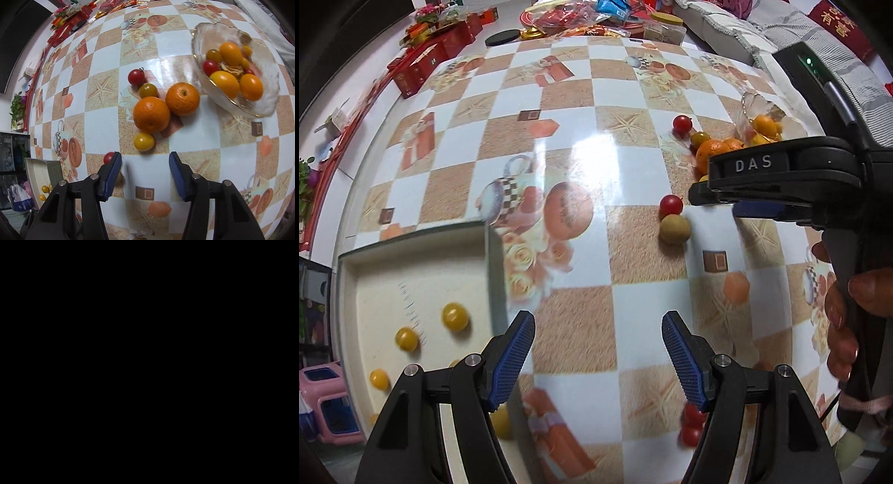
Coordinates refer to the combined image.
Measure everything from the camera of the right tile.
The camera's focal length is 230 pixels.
The distance from the checked table at column 559, row 157 to the cream tray at column 410, row 268 is 7.0 in.
The distance from point column 454, row 260 to point column 560, row 348 is 4.5 in.
The depth at the checked table at column 559, row 157 is 8.0 in.
The distance from the camera to the cream tray at column 410, row 268 is 6.3 in.
The distance from the camera to point column 705, row 172 is 7.6 in.
From the lens, point column 454, row 260 is about 6.6 in away.
Ranking point column 716, row 377 and point column 746, row 119 by depth, the farther comes out as point column 746, row 119.
For point column 583, row 269 versus point column 493, row 319, closer to the camera is point column 493, row 319.
